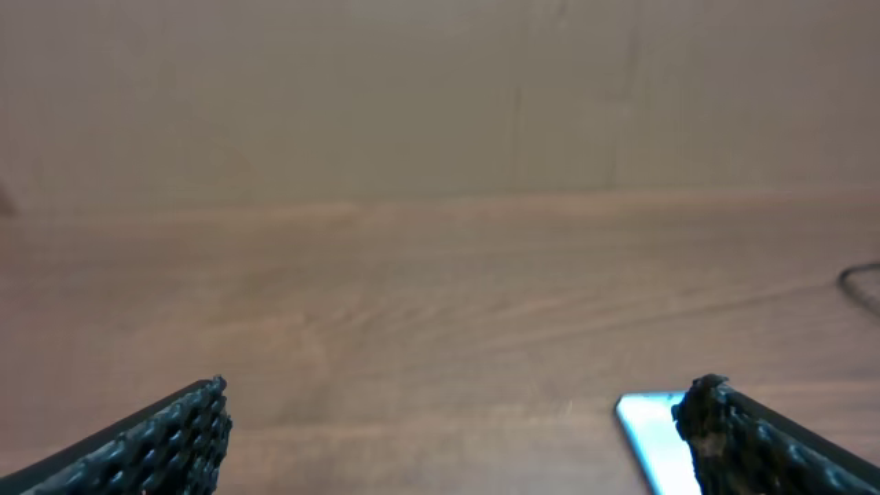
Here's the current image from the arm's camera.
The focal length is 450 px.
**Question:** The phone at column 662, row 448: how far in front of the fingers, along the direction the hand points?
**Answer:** 12.1cm along the approach axis.

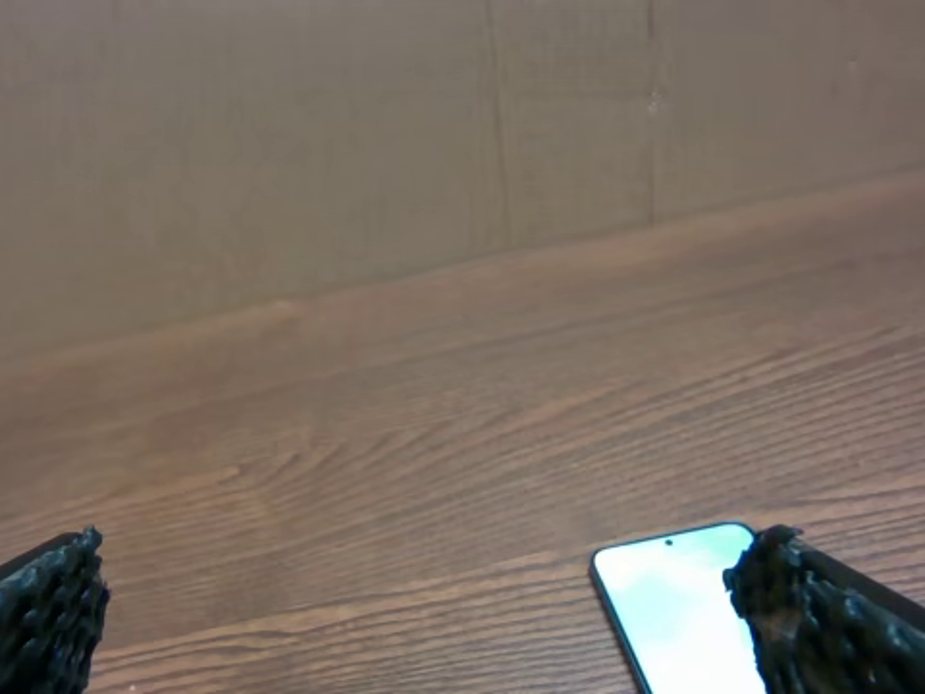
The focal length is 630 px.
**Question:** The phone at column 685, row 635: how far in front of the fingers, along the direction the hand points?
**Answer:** 10.4cm along the approach axis.

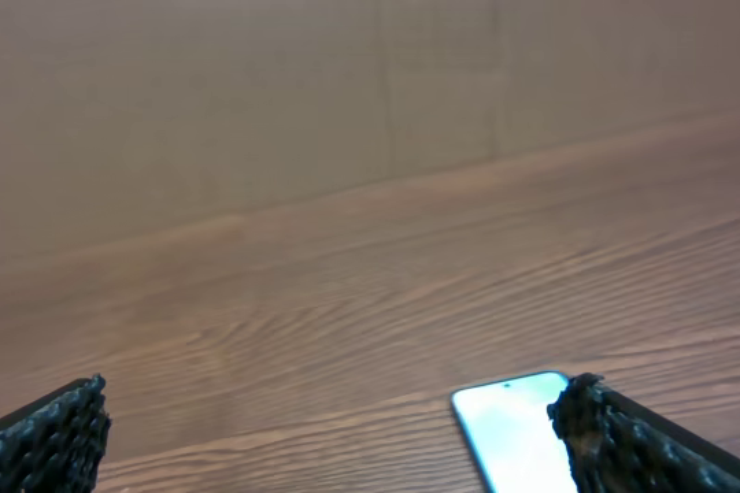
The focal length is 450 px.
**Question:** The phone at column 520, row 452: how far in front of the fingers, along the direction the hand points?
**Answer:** 10.3cm along the approach axis.

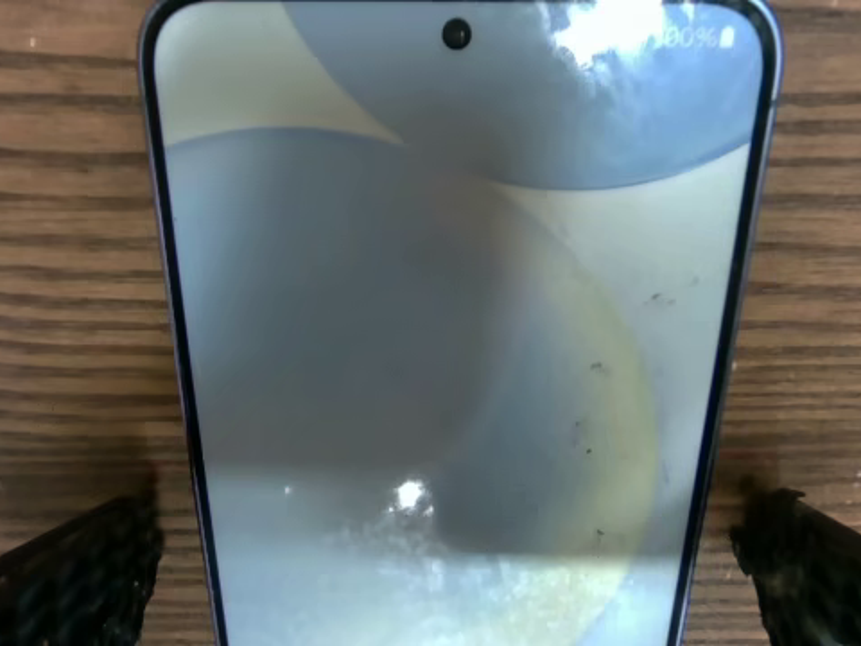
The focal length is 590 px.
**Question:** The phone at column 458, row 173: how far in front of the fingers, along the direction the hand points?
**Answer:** 0.6cm along the approach axis.

